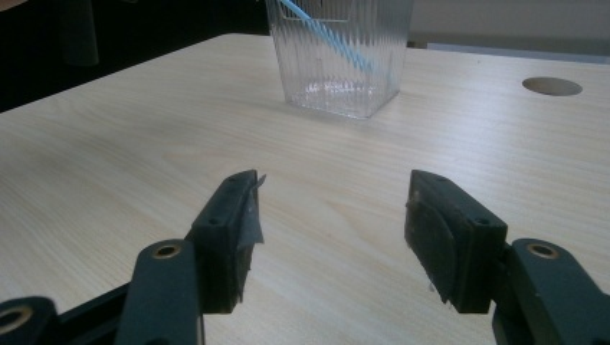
How far is the point at (604, 230) from where the picture was taken? Round it. -> 17 cm
How far is the point at (305, 309) from where the picture was taken? Round it. -> 15 cm
How far is the point at (17, 46) from where the picture was taken? Round it. -> 58 cm
How far is the point at (576, 184) from where the picture was taken? Round it. -> 20 cm
